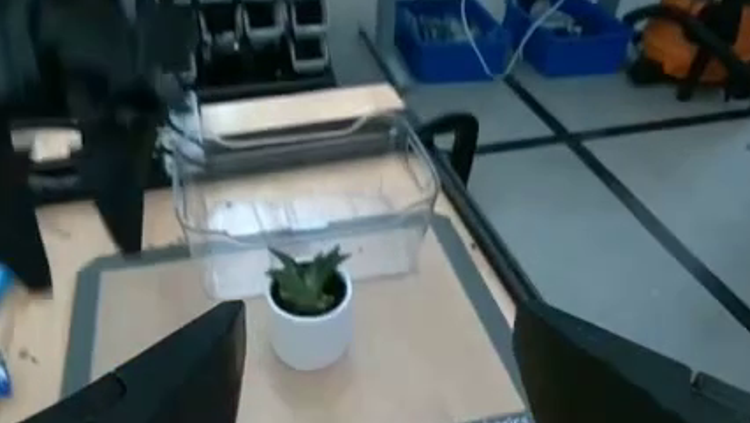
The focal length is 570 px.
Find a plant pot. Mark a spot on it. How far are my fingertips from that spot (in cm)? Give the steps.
Where the fingertips would meet: pixel (381, 323), depth ≈ 10.9 cm
Plant pot: pixel (310, 339), depth ≈ 48.6 cm
Forward = object depth - fingertip depth = 48.6 - 10.9 = 37.7 cm
Right of the fingertips ≈ -2.4 cm
Down from the fingertips ≈ 7.8 cm
Straight-line distance = sqrt(forward^2 + right^2 + down^2) = sqrt(37.7^2 + (-2.4)^2 + 7.8^2) = 38.6 cm
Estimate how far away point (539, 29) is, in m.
2.703
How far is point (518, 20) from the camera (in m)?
2.818
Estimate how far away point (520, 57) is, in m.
2.817
